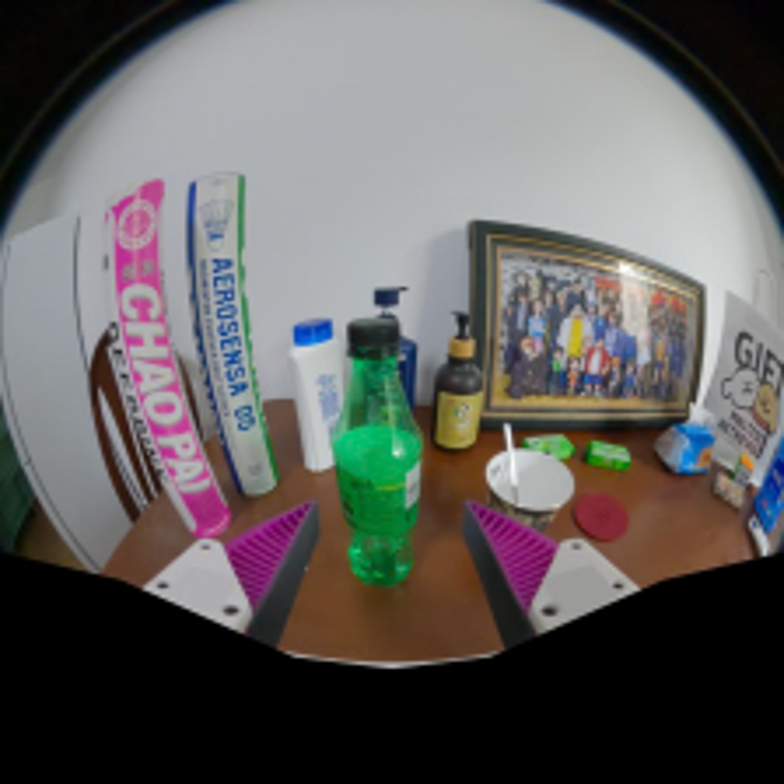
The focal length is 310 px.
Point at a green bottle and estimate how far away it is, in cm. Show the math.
Position in the image: (376, 442)
Opposite edges: (334, 451), (421, 451)
Span in the image = 421 - 334 = 87 px
Physical span: about 5.8 cm
Depth = focal length * physical span / span in the image = 310 * 5.8 / 87 = 20.7 cm
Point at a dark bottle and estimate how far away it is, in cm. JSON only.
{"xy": [460, 383], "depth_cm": 41.3}
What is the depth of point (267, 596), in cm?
7.3
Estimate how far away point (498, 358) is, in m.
0.49
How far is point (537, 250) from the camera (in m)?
0.43
